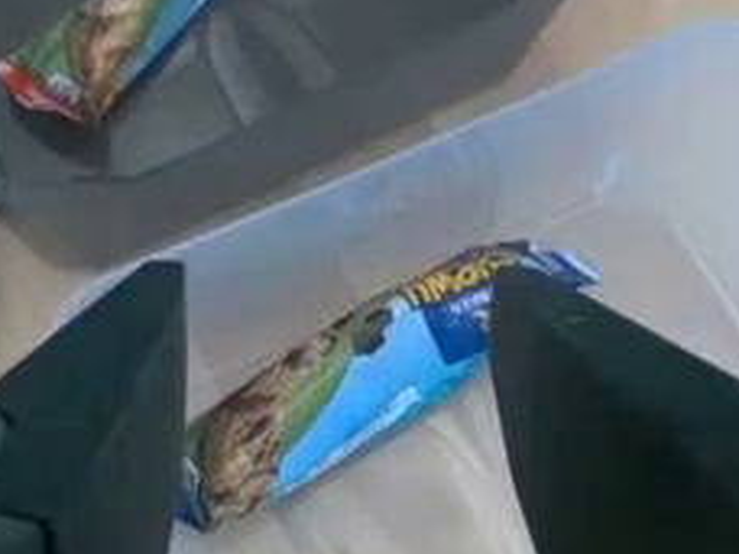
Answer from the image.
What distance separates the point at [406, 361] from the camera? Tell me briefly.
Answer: 28.1 centimetres or so.
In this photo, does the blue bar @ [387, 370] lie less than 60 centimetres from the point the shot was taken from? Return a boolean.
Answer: true
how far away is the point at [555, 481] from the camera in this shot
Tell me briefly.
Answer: About 9.4 centimetres.
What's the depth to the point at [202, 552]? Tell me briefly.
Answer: Roughly 28.3 centimetres.
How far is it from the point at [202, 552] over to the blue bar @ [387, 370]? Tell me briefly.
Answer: Just about 6.8 centimetres.
